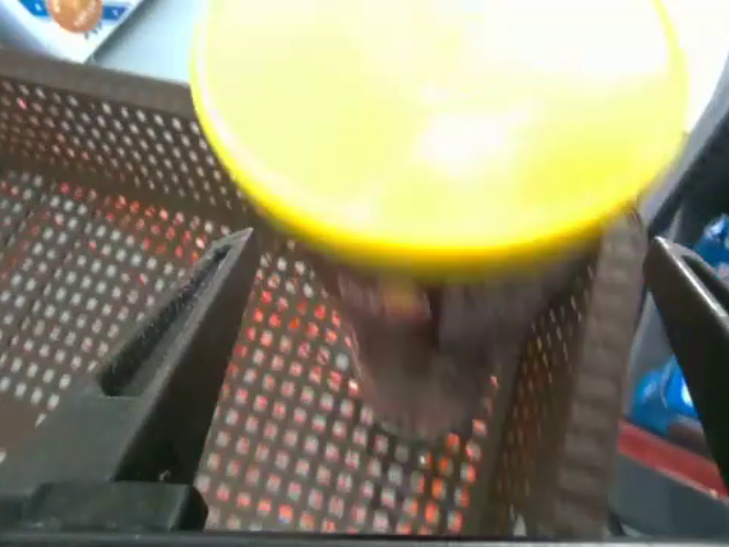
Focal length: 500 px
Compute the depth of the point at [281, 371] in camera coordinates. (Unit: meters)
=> roughly 0.276 m
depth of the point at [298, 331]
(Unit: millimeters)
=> roughly 285 mm
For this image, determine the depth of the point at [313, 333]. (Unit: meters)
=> roughly 0.284 m
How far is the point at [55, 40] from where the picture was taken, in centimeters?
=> roughly 107.1 cm
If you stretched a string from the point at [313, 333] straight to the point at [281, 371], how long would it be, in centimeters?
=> roughly 2.7 cm
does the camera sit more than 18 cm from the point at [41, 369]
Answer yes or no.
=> yes
